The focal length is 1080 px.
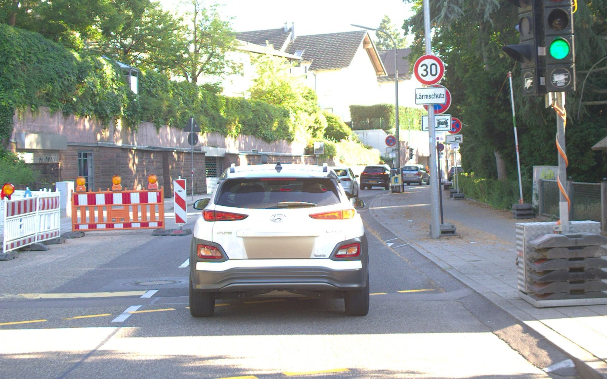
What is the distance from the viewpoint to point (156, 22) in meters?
55.7

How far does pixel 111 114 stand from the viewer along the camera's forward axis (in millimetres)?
43171

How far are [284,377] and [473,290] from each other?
532 cm

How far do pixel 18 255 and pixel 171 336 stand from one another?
32.6 feet

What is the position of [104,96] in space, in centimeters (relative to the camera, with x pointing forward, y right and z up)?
(4259, -776, 349)

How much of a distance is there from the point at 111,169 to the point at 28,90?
24.6ft

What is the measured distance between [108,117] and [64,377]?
3578 centimetres

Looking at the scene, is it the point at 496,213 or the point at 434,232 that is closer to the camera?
the point at 434,232

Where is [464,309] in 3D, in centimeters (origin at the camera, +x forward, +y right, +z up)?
(1173, 176, -133)

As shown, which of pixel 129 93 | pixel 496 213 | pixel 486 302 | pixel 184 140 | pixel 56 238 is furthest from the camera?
pixel 184 140

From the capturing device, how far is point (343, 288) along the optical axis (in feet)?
33.2

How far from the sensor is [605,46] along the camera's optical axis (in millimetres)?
25110

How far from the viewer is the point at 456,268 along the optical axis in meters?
15.4

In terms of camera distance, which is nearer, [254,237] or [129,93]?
[254,237]

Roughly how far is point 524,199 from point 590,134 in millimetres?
2295

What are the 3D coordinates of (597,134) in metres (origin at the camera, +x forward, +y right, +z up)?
(26.56, 7.27, 1.25)

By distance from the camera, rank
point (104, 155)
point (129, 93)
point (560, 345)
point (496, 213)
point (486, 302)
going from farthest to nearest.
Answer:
1. point (129, 93)
2. point (104, 155)
3. point (496, 213)
4. point (486, 302)
5. point (560, 345)

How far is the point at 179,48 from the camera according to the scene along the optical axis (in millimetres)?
57807

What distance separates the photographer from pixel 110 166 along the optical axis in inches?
1703

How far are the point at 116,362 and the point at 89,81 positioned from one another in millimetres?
33618

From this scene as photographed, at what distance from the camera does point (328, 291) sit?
33.1ft

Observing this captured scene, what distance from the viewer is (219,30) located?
212ft

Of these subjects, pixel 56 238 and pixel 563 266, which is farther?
pixel 56 238
